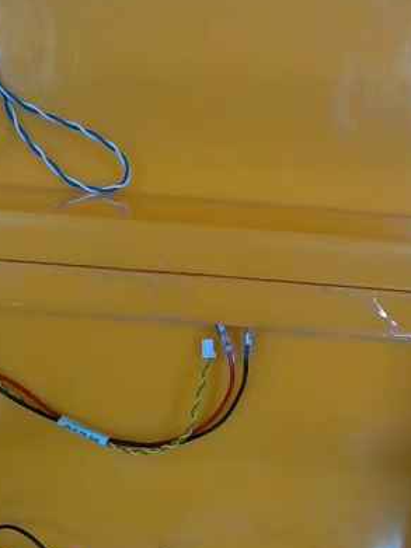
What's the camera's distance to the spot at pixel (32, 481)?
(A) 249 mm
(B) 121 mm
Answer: (A) 249 mm
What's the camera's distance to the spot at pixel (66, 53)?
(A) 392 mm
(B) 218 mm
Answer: (B) 218 mm
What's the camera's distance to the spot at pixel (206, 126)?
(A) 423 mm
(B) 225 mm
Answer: (B) 225 mm
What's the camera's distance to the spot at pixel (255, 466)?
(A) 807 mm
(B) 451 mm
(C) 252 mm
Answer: (C) 252 mm
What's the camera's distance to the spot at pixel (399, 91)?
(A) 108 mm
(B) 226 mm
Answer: (B) 226 mm
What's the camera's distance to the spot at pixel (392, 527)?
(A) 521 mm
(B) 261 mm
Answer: (B) 261 mm
